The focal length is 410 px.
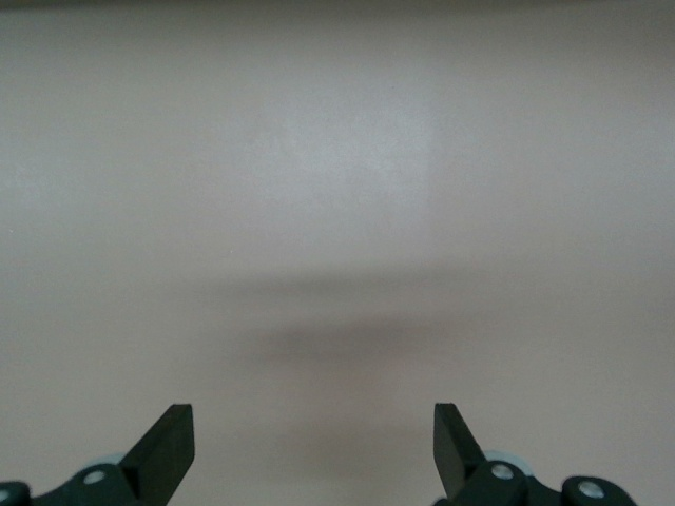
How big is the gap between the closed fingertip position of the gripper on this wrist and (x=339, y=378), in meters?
0.389

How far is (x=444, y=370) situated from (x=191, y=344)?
1.096ft

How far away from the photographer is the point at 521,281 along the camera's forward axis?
0.514 m

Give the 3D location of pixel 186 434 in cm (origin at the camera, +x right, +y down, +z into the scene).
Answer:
(-5.5, 6.3, 14.4)

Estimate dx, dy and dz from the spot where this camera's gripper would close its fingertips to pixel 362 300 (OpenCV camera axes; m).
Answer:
(0.038, -0.007, 0.359)

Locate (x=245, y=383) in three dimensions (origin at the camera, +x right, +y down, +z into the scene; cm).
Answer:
(-12.7, 16.7, 54.3)

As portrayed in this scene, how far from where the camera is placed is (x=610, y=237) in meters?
0.502

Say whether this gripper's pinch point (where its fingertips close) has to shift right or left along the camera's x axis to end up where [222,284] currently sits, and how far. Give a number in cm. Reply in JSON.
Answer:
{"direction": "left", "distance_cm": 14.1}

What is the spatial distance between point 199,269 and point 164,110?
197 millimetres

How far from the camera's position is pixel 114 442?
0.555 m

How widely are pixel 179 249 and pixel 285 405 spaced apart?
0.811ft

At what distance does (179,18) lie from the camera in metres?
0.473

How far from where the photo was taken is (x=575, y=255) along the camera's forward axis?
0.507 metres

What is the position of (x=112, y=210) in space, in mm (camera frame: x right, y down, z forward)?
(-285, -59, 507)

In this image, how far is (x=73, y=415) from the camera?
0.550 meters

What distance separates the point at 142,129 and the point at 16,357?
350mm

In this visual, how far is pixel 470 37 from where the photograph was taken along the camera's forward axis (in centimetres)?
47.1

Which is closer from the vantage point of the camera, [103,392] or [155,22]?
[155,22]

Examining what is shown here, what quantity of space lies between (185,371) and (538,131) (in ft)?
1.768

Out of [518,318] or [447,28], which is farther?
[518,318]

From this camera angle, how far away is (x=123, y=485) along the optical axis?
4.01 inches

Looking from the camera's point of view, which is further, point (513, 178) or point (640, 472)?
point (640, 472)

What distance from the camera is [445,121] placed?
48.6cm

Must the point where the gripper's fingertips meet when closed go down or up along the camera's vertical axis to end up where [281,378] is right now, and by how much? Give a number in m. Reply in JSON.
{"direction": "down", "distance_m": 0.099}

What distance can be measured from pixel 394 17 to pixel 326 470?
585mm
